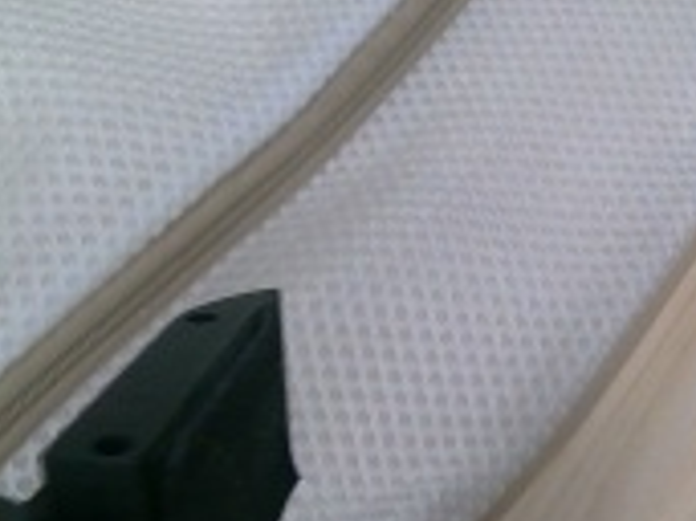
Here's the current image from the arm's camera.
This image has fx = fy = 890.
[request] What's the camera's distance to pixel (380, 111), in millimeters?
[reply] 201
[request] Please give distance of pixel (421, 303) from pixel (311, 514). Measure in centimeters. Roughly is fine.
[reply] 5
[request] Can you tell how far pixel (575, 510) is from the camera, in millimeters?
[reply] 168
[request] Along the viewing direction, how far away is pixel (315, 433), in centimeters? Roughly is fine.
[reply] 17
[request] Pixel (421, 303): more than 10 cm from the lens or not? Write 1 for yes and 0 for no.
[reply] 1
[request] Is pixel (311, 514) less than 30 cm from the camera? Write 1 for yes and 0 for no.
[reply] 1
